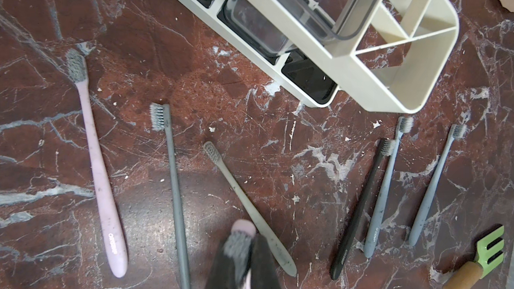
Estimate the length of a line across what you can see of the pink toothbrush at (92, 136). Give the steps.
Actual span ~ 18.5 cm
Opposite edges: (74, 50), (121, 276)
Apparent span = sqrt((121 - 74)**2 + (276 - 50)**2) = 231 px
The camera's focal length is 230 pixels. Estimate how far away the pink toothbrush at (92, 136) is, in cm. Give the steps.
Distance from the camera = focal length * actual span / apparent span = 230 * 18.5 / 231 = 18.4 cm
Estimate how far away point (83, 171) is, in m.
0.191
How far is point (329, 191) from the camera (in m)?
0.282
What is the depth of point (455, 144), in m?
0.357
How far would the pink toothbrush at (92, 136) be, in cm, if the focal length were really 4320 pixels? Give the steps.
Distance from the camera = focal length * actual span / apparent span = 4320 * 18.5 / 231 = 346.0 cm
